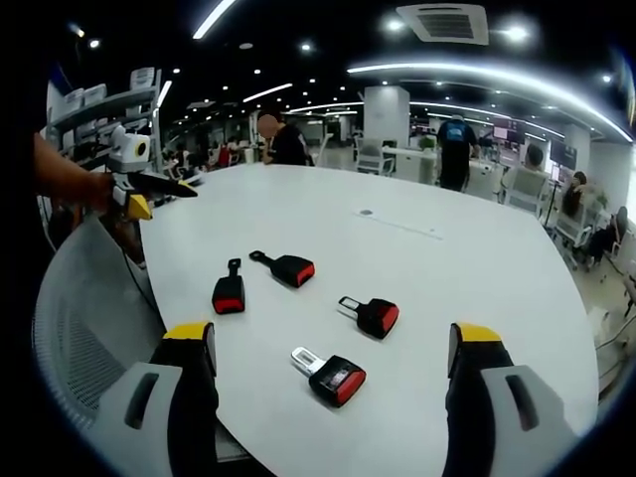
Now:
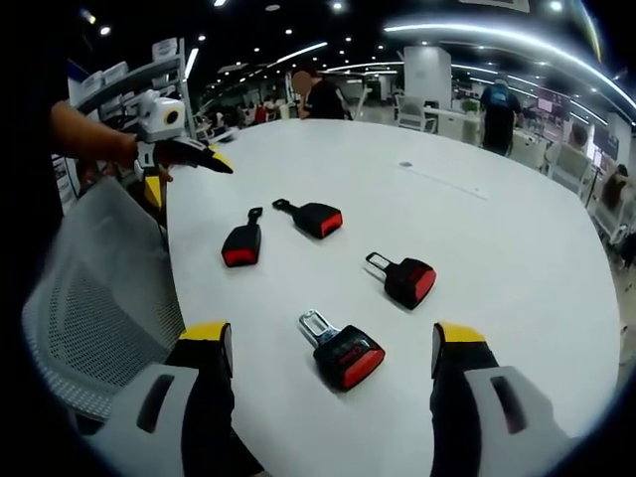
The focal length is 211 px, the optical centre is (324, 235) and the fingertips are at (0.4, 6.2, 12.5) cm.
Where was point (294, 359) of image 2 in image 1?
[290, 388]
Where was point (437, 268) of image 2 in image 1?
[400, 305]
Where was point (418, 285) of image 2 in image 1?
[385, 319]
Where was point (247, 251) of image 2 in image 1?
[235, 300]
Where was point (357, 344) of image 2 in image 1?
[343, 368]
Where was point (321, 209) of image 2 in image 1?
[295, 261]
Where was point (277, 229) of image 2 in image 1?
[256, 278]
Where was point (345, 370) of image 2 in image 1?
[336, 389]
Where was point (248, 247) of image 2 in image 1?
[236, 297]
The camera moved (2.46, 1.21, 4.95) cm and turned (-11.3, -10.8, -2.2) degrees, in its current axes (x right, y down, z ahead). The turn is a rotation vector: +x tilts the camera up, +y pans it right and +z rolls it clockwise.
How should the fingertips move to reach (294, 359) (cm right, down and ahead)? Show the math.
Same point in image 1: (290, 388)
Lens distortion: too large to triangulate
Depth ~ 17.6 cm
Right of the camera ~ -2.9 cm
Down from the camera ~ 11.9 cm
From the fingertips = (right, down, depth) - fingertips = (-2.9, 11.9, 17.6) - (0.4, 6.2, 12.5) = (-3.3, 5.7, 5.1) cm
Would closing now pinch that exact spot? no
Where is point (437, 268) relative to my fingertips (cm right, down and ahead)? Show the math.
Same point in image 1: (400, 305)
Lens distortion: too large to triangulate
Depth ~ 25.2 cm
Right of the camera ~ 15.2 cm
Down from the camera ~ 4.5 cm
From the fingertips = (right, down, depth) - fingertips = (15.2, 4.5, 25.2) - (0.4, 6.2, 12.5) = (14.8, -1.7, 12.7) cm
Would closing now pinch that exact spot? no
